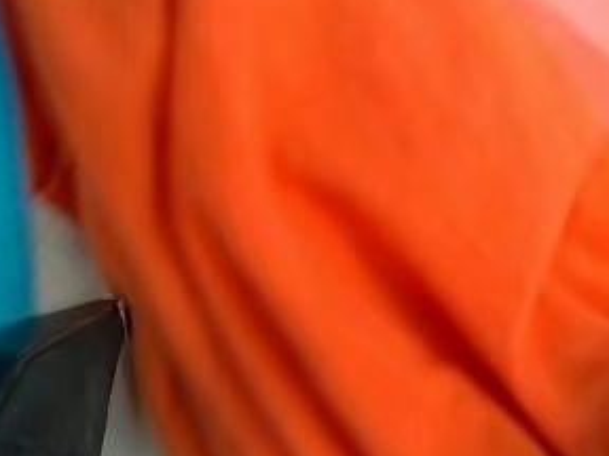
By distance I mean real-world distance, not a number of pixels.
Can you estimate how far the spot at (159, 104) is from the spot at (13, 229)?
About 0.022 metres, straight-line.
Tell me how far into the scene the spot at (347, 55) sits, measured from the camera.
That's 0.106 metres.
Which is closer to where the photo was taken from, the spot at (500, 163) or the spot at (102, 338)?
The spot at (102, 338), it seems.
From the camera, how far is the spot at (364, 123)?
It's roughly 0.103 metres from the lens.
Quick one: depth of the spot at (417, 294)?
Close to 0.098 metres.
